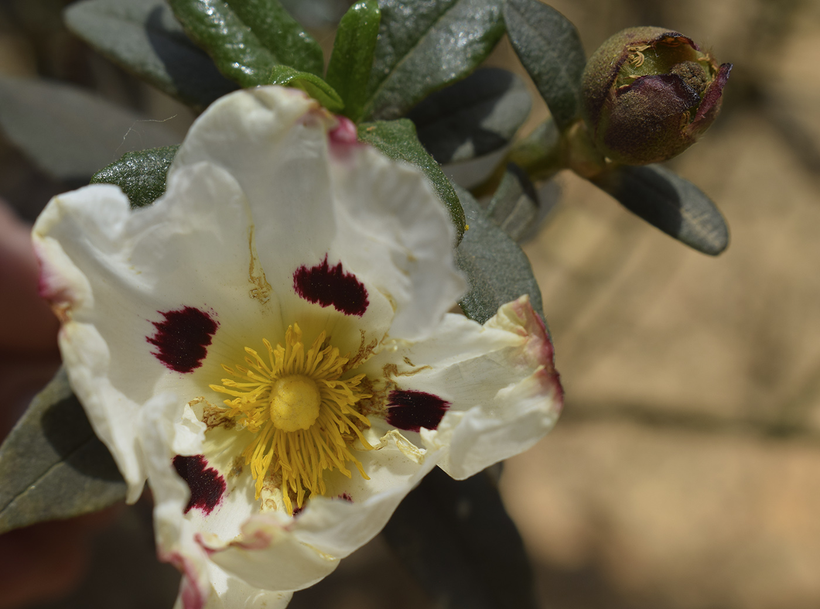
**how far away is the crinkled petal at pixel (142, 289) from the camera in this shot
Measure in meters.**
about 0.144 m

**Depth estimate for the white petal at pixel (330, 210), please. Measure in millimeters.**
about 140 mm

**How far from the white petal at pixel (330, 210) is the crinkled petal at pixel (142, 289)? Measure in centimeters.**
about 2.8 cm

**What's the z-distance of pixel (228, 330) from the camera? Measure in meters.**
about 0.160 m

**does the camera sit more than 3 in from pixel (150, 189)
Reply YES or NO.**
YES

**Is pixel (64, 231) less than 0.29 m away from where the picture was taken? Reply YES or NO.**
YES

